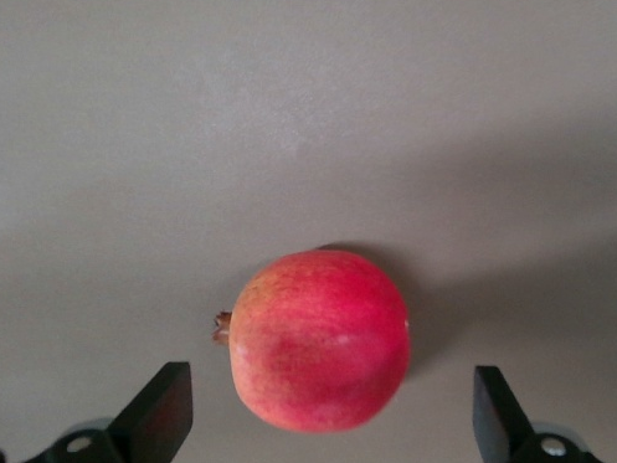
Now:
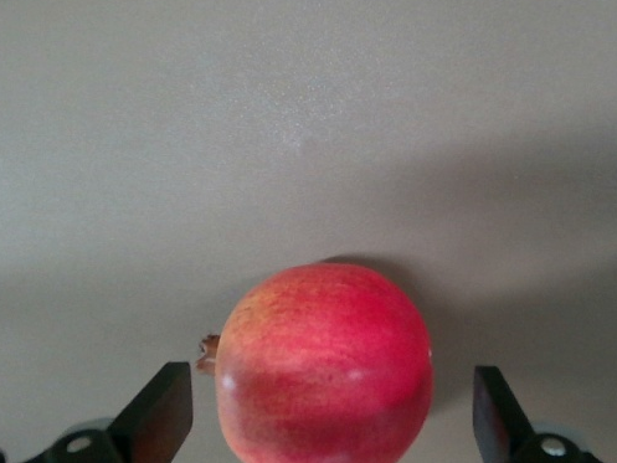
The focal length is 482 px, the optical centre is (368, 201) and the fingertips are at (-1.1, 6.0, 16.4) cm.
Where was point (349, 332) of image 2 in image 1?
[338, 305]
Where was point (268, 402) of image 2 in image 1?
[273, 362]
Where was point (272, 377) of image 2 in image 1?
[276, 342]
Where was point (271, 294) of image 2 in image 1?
[273, 276]
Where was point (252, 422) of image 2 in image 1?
[261, 378]
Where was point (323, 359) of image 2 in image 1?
[317, 326]
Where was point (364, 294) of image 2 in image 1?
[350, 275]
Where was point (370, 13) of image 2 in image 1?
[357, 32]
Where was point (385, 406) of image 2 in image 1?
[368, 364]
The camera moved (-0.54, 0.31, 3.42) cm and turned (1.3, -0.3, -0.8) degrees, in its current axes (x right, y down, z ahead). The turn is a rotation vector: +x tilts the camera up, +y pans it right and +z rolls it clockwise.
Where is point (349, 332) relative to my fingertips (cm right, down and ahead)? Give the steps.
Match in image 1: (338, 305)
Lens distortion: small
Without the rotation = (338, 305) rotated by (-1.3, 0.3, 0.8) degrees = (339, 316)
Parallax in y = 316 - 332 = -16 px
Pixels from centre = 316 - 201 = 115 px
Depth = (focal length × move down - pixels from centre × move ahead) / parallax = (482 × 0.31 - 115 × 3.42) / (-16) = (149.42 - 393.3) / (-16) = -243.88 / (-16) = 15.2 cm
Right of the camera = (x - centre x) × depth / focal length = (349 - 368) × 15.2 / 482 = -0.6 cm
Down from the camera = (y - centre y) × depth / focal length = (332 - 201) × 15.2 / 482 = 4.1 cm
Offset = (right, down, depth) - fingertips = (-0.6, 4.1, 15.2) - (-1.1, 6.0, 16.4) = (0.5, -1.9, -1.2) cm
Between the fingers? no
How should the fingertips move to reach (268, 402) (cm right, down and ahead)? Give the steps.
Match in image 1: (273, 362)
Lens distortion: small
Without the rotation = (273, 362) rotated by (-1.3, 0.3, 0.8) degrees = (273, 373)
Parallax in y = 373 - 402 = -29 px
Pixels from centre = 373 - 201 = 172 px
Depth = (focal length × move down - pixels from centre × move ahead) / parallax = (482 × 0.31 - 172 × 3.42) / (-29) = (149.42 - 588.24) / (-29) = -438.82 / (-29) = 15.1 cm
Right of the camera = (x - centre x) × depth / focal length = (268 - 368) × 15.1 / 482 = -3.1 cm
Down from the camera = (y - centre y) × depth / focal length = (402 - 201) × 15.1 / 482 = 6.3 cm
Offset = (right, down, depth) - fingertips = (-3.1, 6.3, 15.1) - (-1.1, 6.0, 16.4) = (-2.0, 0.3, -1.3) cm
Between the fingers? maybe
